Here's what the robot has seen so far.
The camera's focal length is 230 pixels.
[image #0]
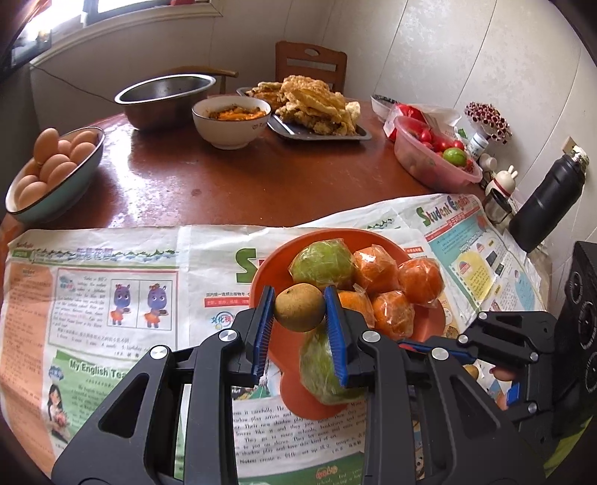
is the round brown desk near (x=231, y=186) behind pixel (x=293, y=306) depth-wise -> Yes
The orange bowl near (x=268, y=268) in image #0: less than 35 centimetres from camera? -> Yes
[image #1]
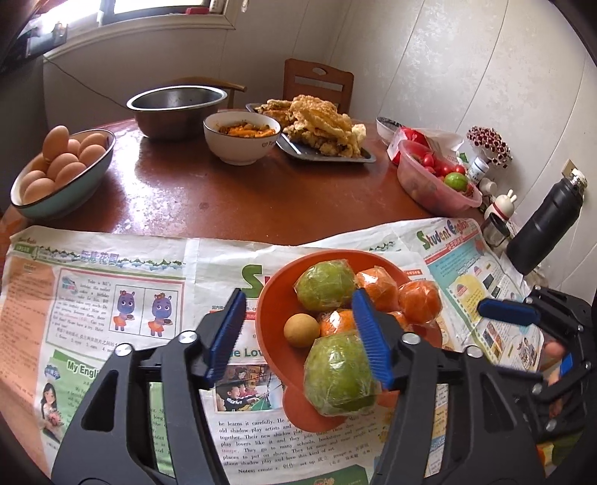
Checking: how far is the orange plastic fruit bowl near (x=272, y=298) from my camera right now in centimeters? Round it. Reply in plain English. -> The photo places the orange plastic fruit bowl near (x=272, y=298) at a depth of 17 centimetres.
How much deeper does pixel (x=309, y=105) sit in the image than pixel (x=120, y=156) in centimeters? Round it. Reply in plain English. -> The offset in depth of pixel (x=309, y=105) relative to pixel (x=120, y=156) is 10 centimetres.
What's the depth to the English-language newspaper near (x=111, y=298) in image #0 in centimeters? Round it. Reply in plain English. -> From the lens, the English-language newspaper near (x=111, y=298) in image #0 is about 14 centimetres away.
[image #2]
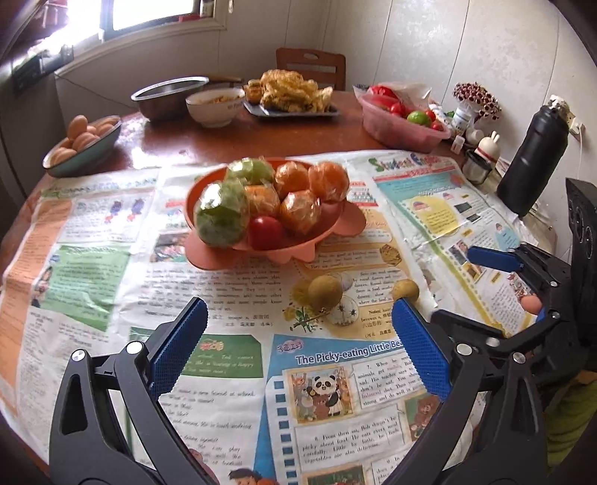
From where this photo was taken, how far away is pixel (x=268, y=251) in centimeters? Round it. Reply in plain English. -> The camera's distance to pixel (x=268, y=251) comes out to 17 centimetres.
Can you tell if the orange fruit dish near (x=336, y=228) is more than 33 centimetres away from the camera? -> No
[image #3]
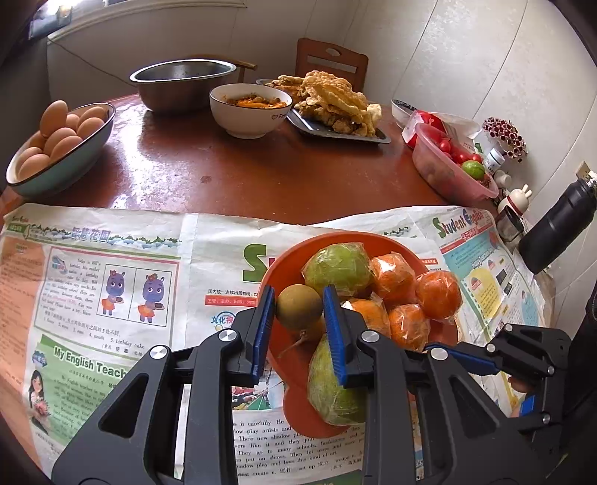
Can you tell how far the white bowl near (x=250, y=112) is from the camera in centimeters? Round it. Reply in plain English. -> As far as I can tell, the white bowl near (x=250, y=112) is 24 centimetres from the camera.
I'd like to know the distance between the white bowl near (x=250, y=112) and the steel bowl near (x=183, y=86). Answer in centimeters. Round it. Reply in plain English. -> The distance from the white bowl near (x=250, y=112) to the steel bowl near (x=183, y=86) is 13 centimetres.
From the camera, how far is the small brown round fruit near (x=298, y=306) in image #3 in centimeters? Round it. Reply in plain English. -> Along the camera's viewing axis, the small brown round fruit near (x=298, y=306) in image #3 is 11 centimetres out.
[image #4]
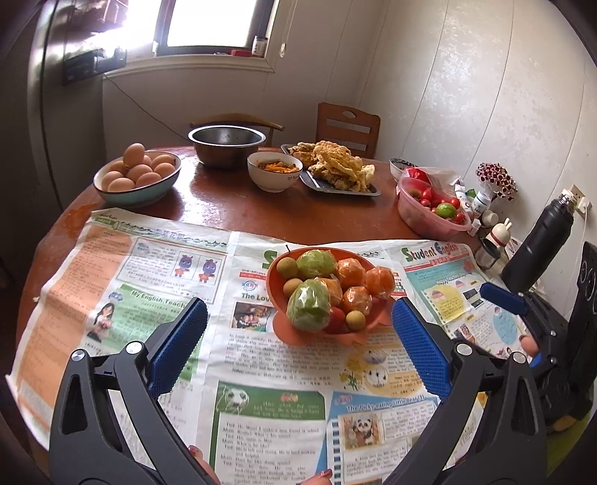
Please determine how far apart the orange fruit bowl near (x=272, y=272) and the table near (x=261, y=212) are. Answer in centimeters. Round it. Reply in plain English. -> The distance of the orange fruit bowl near (x=272, y=272) from the table near (x=261, y=212) is about 16 centimetres.
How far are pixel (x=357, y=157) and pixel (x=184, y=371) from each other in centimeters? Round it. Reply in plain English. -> The Euclidean distance from pixel (x=357, y=157) to pixel (x=184, y=371) measures 57 centimetres.
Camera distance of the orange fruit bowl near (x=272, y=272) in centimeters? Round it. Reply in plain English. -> The distance between the lens and the orange fruit bowl near (x=272, y=272) is 27 centimetres.
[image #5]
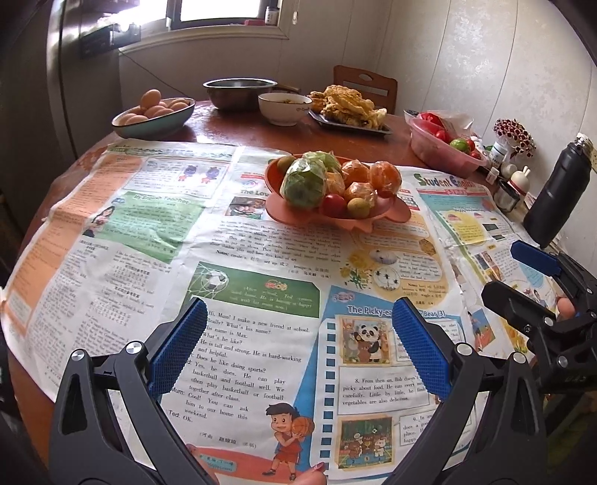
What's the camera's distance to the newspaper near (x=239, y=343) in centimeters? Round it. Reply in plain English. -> The newspaper near (x=239, y=343) sits 14 centimetres from the camera.
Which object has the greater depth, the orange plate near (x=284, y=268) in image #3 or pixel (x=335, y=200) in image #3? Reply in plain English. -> Out of the orange plate near (x=284, y=268) in image #3 and pixel (x=335, y=200) in image #3, the one further from the camera is pixel (x=335, y=200) in image #3.
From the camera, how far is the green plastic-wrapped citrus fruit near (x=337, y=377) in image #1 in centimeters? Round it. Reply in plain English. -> In camera coordinates, the green plastic-wrapped citrus fruit near (x=337, y=377) in image #1 has a depth of 10 centimetres.
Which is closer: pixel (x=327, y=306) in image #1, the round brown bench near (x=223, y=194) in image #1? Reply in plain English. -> Of pixel (x=327, y=306) in image #1 and the round brown bench near (x=223, y=194) in image #1, the lower depth value goes to pixel (x=327, y=306) in image #1.
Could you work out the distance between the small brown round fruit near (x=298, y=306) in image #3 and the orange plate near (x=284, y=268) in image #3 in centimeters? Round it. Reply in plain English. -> The distance from the small brown round fruit near (x=298, y=306) in image #3 to the orange plate near (x=284, y=268) in image #3 is 5 centimetres.
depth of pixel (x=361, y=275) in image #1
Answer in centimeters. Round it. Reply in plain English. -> Pixel (x=361, y=275) in image #1 has a depth from the camera of 19 centimetres.
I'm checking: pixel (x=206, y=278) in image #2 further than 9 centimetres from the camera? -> Yes
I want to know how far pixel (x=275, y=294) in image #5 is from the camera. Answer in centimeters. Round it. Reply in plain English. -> The distance from the camera to pixel (x=275, y=294) in image #5 is 18 centimetres.
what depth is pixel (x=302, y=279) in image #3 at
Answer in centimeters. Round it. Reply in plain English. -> The camera is separated from pixel (x=302, y=279) in image #3 by 17 centimetres.
